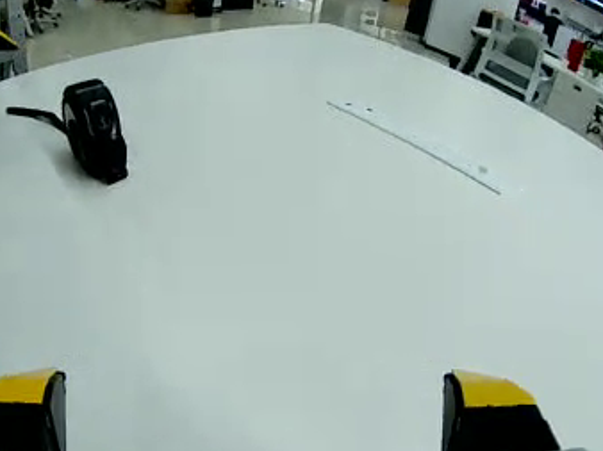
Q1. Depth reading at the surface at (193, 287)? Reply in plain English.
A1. Measured from the camera, the surface at (193, 287) is 27 centimetres away.

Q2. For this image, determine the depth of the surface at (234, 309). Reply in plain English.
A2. The distance from the camera to the surface at (234, 309) is 27 centimetres.

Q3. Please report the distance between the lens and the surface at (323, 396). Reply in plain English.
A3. The camera sees the surface at (323, 396) at a depth of 23 centimetres.

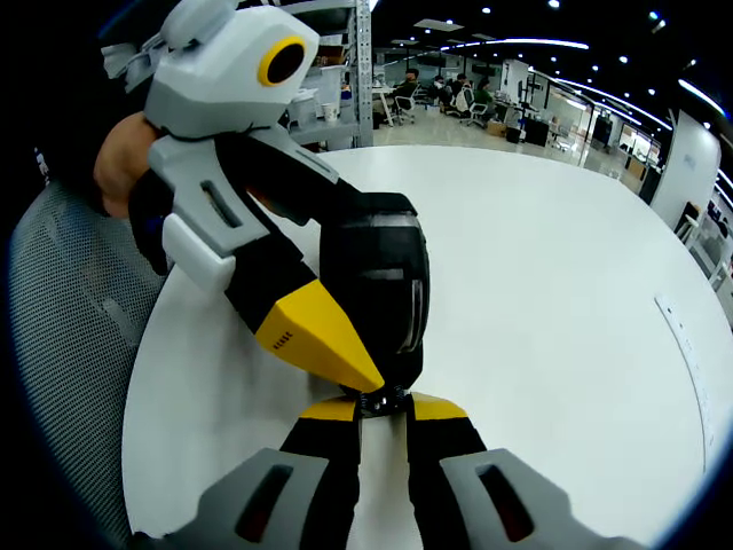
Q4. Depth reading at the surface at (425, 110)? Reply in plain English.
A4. Measured from the camera, the surface at (425, 110) is 429 centimetres away.

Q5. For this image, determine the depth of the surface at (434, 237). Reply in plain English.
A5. The distance from the camera to the surface at (434, 237) is 22 centimetres.

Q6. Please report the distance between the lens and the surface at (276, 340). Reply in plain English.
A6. The camera sees the surface at (276, 340) at a depth of 7 centimetres.

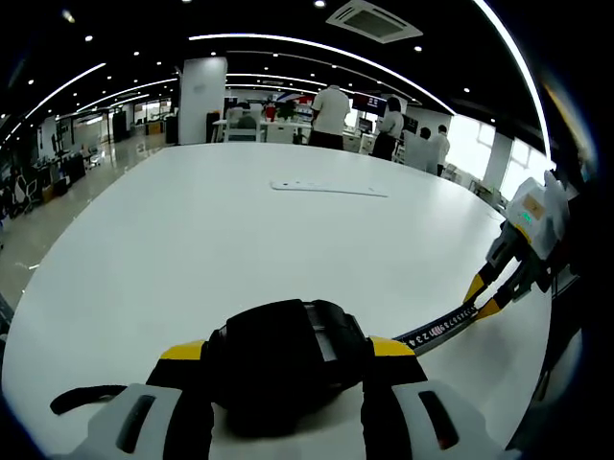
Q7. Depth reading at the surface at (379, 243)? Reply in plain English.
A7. Measured from the camera, the surface at (379, 243) is 28 centimetres away.

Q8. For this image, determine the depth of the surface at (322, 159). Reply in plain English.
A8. The distance from the camera to the surface at (322, 159) is 66 centimetres.

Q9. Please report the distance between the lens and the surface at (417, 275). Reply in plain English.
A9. The camera sees the surface at (417, 275) at a depth of 24 centimetres.

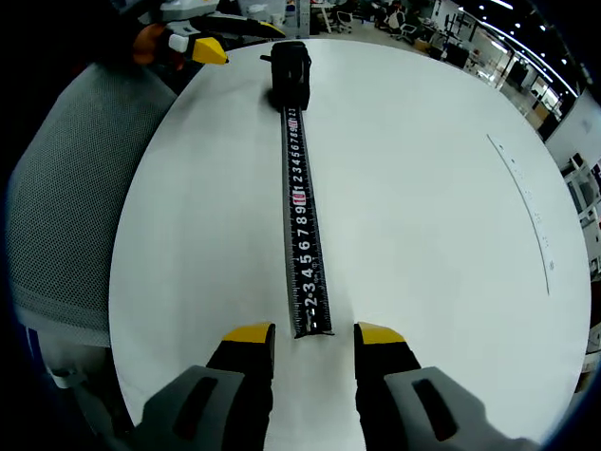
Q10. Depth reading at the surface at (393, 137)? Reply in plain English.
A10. Measured from the camera, the surface at (393, 137) is 21 centimetres away.

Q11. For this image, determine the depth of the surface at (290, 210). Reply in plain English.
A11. The distance from the camera to the surface at (290, 210) is 15 centimetres.

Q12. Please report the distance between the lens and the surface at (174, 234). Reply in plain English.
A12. The camera sees the surface at (174, 234) at a depth of 16 centimetres.

